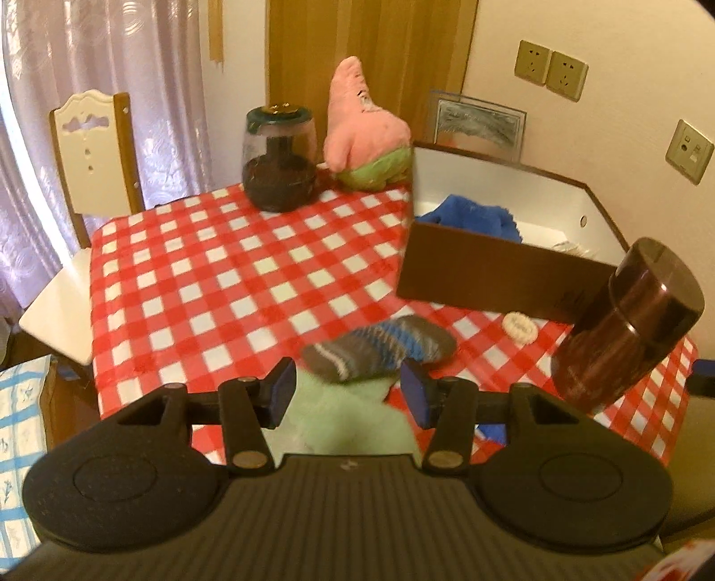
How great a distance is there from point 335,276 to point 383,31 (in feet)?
1.610

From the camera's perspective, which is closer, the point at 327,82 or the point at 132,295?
the point at 132,295

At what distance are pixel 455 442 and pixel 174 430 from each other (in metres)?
0.065

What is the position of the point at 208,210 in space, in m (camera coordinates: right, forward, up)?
(-0.236, 0.523, 0.122)

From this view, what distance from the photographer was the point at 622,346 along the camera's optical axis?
239 mm

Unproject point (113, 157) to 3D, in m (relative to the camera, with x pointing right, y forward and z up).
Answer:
(-0.620, 0.676, 0.330)

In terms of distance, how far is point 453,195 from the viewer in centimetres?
48.0

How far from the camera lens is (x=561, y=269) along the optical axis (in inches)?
13.20

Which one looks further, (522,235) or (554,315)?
(522,235)

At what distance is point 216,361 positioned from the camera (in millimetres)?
334

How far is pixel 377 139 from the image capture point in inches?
20.27

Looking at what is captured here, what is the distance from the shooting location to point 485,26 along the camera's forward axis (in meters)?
0.564

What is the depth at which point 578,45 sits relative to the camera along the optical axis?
16.09 inches

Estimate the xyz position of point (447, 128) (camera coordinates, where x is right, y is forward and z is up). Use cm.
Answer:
(20.4, 61.1, 31.5)

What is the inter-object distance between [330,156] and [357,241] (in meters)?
0.146

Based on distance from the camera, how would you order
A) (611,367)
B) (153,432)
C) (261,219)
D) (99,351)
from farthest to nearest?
(261,219)
(99,351)
(611,367)
(153,432)

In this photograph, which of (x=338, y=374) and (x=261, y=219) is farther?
(x=261, y=219)

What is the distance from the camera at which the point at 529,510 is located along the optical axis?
41 millimetres

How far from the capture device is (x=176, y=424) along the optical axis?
0.226 ft

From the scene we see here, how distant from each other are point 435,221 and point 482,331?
0.163m

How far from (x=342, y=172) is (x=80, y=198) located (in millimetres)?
870

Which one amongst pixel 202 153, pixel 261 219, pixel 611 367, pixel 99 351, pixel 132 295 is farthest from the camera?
pixel 202 153

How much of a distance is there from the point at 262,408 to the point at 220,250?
0.405 meters
